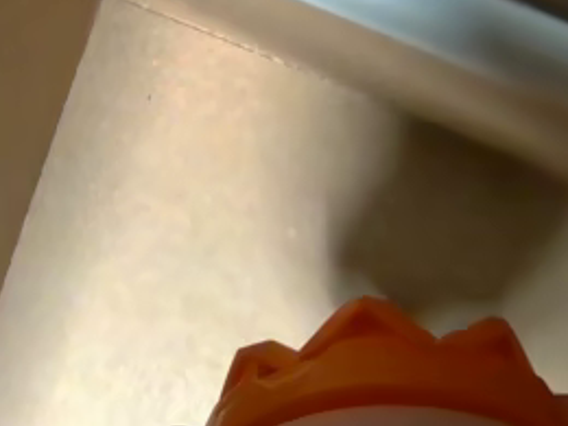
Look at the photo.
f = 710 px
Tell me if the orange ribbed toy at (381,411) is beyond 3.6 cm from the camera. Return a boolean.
True
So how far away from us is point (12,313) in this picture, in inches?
6.1 in.
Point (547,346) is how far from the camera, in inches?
5.3 in.
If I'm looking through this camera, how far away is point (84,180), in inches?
5.8 in.
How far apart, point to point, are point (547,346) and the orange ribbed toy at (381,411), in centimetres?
7.5 cm.
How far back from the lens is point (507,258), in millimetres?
134 mm.
